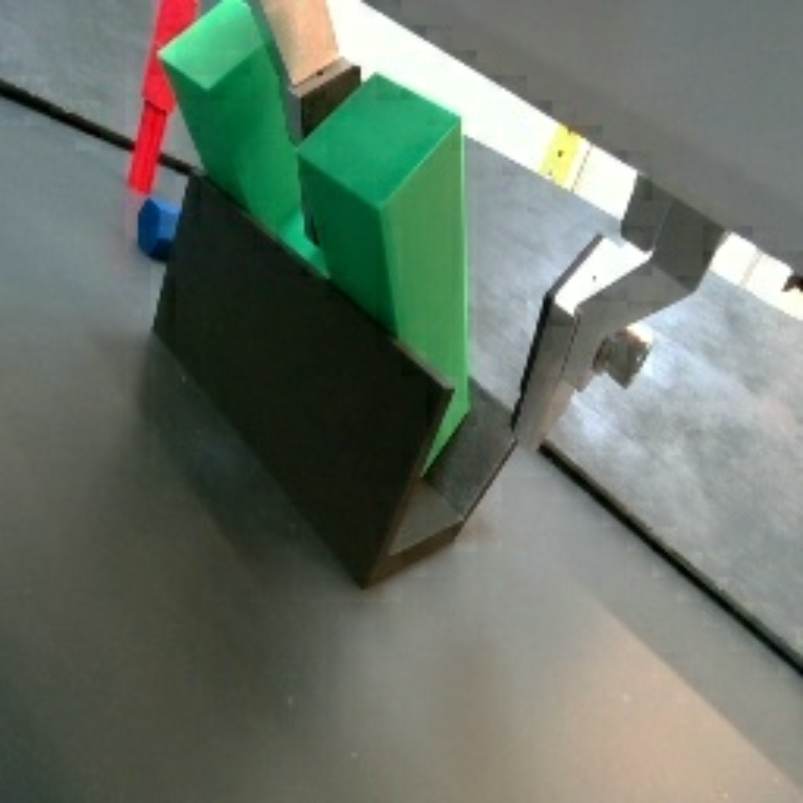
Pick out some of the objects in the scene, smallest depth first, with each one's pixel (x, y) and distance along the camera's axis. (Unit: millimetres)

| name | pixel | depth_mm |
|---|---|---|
| green block | [384, 177] | 113 |
| green block | [221, 70] | 143 |
| black holder | [327, 399] | 143 |
| blue block | [158, 221] | 244 |
| red plastic part | [145, 145] | 325 |

